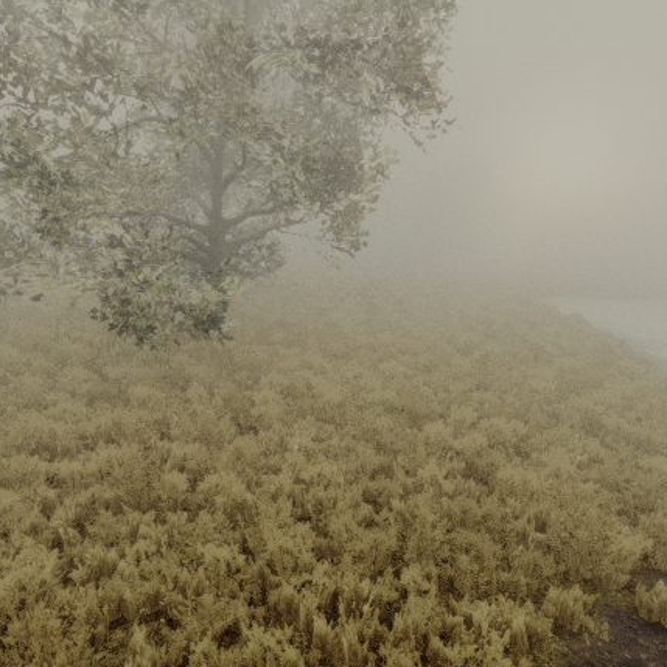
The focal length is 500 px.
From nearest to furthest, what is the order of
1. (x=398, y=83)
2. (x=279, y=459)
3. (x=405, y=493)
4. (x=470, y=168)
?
(x=405, y=493) → (x=279, y=459) → (x=398, y=83) → (x=470, y=168)

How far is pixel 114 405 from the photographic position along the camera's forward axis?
9.65m

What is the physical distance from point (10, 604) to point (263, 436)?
166 inches

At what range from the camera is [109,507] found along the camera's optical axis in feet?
21.3

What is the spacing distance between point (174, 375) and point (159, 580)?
23.2 ft

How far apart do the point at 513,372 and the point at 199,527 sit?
9411 millimetres

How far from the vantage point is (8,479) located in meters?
6.98

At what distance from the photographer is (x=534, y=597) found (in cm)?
549

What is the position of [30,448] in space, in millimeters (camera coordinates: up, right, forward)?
(-1639, -4304, 7566)

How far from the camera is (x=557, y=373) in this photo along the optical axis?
13.9 m

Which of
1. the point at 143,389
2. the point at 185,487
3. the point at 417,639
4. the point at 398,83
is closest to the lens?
the point at 417,639

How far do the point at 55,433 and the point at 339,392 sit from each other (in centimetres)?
500

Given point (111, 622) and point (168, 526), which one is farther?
point (168, 526)

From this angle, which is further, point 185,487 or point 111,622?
point 185,487

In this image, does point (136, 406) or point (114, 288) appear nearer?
point (136, 406)

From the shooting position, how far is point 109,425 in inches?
322

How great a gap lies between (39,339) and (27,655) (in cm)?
983

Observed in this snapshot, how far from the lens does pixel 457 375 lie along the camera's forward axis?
12.5 metres

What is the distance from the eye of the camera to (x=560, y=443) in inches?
357

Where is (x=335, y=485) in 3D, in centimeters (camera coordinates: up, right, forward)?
(-212, 5, 703)

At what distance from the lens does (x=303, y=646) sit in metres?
4.63
